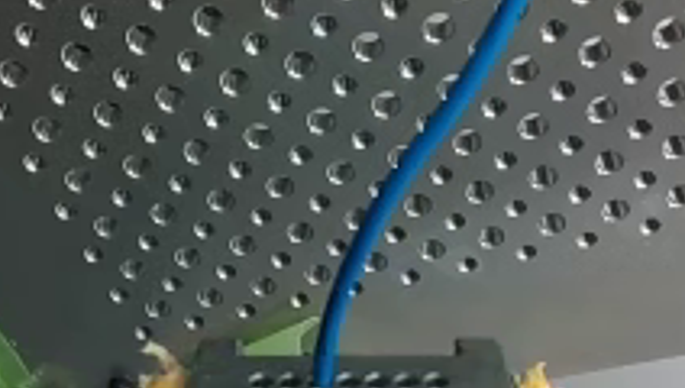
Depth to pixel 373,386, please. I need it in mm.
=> 122 mm
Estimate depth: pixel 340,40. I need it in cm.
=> 28.1 cm
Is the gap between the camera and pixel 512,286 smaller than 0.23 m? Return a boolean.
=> false
